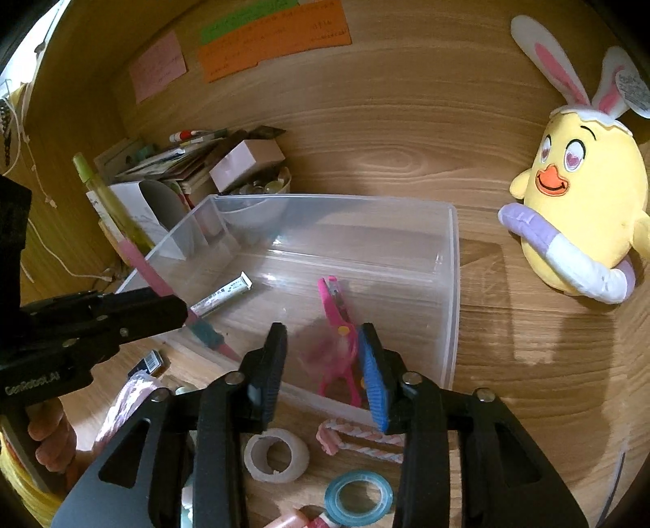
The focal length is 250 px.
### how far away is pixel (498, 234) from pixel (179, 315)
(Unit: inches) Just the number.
12.5

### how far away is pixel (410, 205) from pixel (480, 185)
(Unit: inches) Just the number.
6.2

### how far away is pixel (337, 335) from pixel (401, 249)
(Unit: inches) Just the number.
3.8

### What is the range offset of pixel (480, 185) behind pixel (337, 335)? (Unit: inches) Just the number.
2.6

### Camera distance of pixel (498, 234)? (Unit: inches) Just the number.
9.4

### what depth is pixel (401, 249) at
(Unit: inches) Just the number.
8.5

